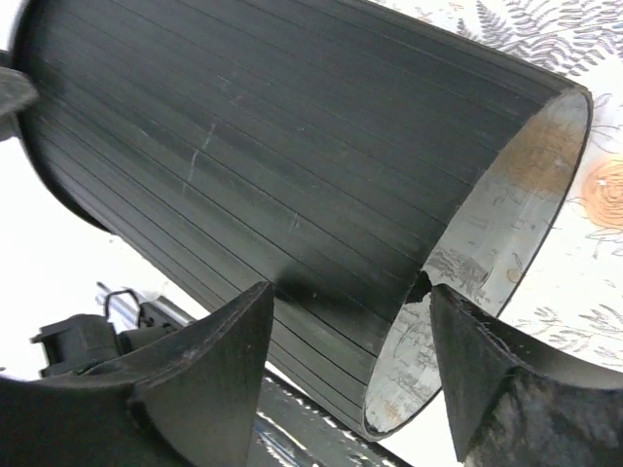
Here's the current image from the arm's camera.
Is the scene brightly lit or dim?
It's brightly lit, with some pale areas looking almost washed out.
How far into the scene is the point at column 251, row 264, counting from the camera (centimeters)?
The camera is 15.8 cm from the point at column 251, row 264.
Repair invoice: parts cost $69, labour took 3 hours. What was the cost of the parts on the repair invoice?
The parts cost $69.
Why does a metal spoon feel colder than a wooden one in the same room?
Metal conducts heat away from your hand faster than wood does.
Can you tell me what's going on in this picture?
A dark, curved, hollow object with parallel lines along its outside and a pale inside is seen up close, with dark gripper fingers at the bottom edge, another dark gripper-like part at the upper left, and a white patterned surface behind.
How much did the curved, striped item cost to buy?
I can't tell what it cost from a photo.
